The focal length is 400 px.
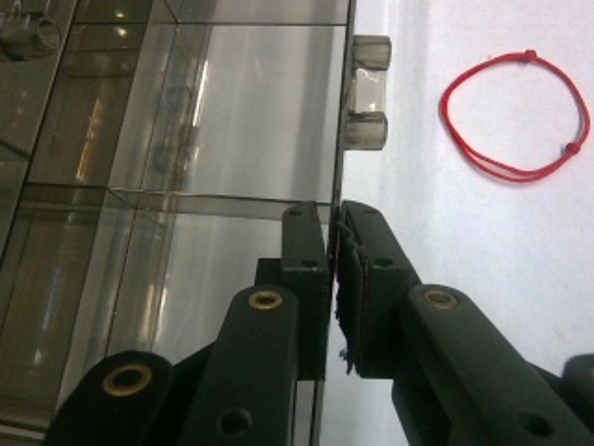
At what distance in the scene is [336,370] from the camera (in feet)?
0.46

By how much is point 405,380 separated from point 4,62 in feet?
0.36

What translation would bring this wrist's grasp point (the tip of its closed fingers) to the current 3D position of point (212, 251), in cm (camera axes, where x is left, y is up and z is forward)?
(4.2, -0.4, 4.8)

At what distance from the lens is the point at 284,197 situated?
0.534 ft

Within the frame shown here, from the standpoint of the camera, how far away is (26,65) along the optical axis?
95mm

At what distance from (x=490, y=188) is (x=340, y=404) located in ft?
0.31

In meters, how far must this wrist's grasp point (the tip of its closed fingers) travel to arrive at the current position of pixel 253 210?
0.06

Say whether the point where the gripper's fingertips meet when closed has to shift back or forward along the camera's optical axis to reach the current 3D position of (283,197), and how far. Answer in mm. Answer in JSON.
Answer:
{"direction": "forward", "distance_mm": 49}

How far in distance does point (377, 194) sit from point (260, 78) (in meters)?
0.07

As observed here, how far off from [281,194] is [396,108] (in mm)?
58

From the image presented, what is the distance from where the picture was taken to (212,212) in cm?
16.6

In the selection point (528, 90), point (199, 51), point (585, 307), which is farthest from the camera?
point (199, 51)

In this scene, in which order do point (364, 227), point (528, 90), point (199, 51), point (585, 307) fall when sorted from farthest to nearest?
point (199, 51)
point (528, 90)
point (585, 307)
point (364, 227)

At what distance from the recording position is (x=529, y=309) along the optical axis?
136mm

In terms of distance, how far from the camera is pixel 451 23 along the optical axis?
0.557 feet

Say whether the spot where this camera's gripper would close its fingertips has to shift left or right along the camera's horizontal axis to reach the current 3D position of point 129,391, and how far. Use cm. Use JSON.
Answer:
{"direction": "left", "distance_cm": 3.1}

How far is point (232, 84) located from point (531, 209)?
0.433 feet

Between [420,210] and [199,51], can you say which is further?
[199,51]

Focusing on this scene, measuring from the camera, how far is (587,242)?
0.14 metres

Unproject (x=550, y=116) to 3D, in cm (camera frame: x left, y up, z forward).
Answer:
(-9.5, 4.0, 15.2)

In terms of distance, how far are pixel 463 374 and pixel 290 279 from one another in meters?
0.03

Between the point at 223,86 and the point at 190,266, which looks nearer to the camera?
the point at 190,266

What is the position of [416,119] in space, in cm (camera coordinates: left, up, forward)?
(-4.8, 4.1, 16.1)

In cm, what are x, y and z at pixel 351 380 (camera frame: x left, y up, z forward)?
(-1.9, -5.4, 13.9)

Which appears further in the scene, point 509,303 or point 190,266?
point 190,266

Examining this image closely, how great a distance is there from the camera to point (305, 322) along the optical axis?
0.08 metres

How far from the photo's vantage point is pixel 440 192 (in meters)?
0.15
